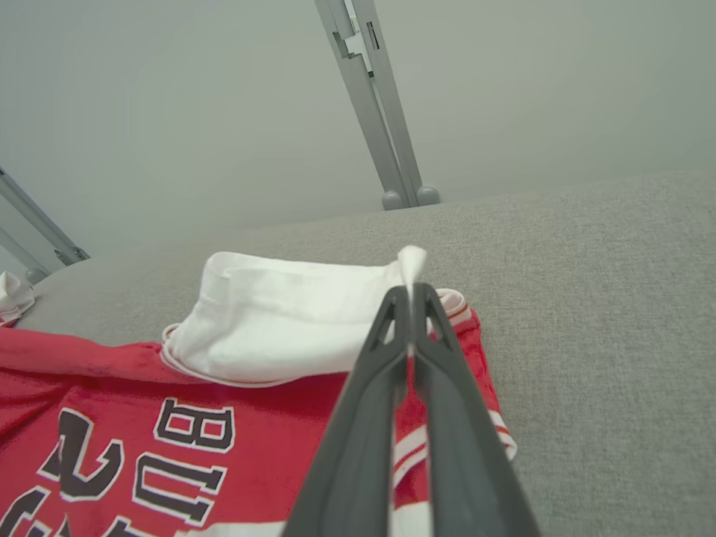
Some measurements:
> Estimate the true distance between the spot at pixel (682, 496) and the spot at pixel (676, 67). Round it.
54 cm
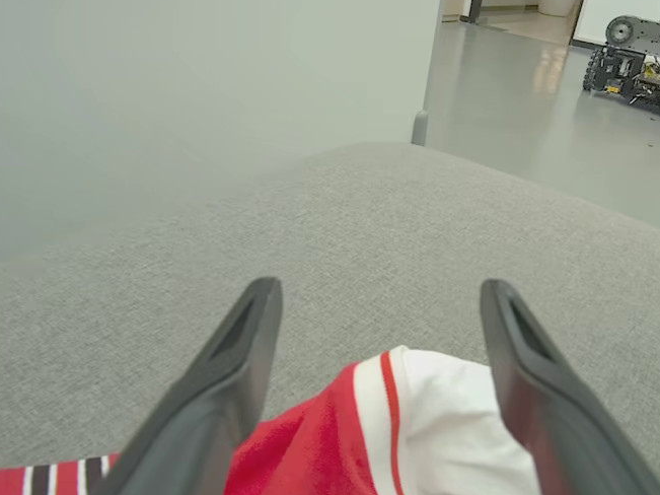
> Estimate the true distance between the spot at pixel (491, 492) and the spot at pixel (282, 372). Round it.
11 cm
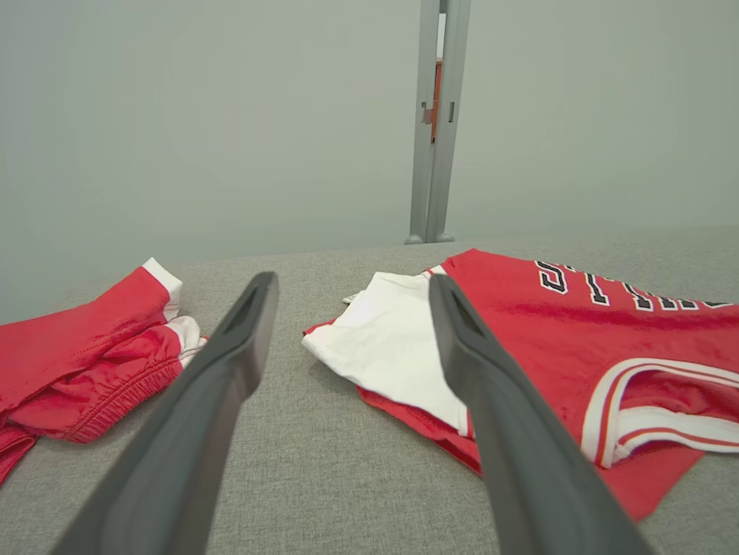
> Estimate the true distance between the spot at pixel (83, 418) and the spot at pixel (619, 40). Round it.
91 cm
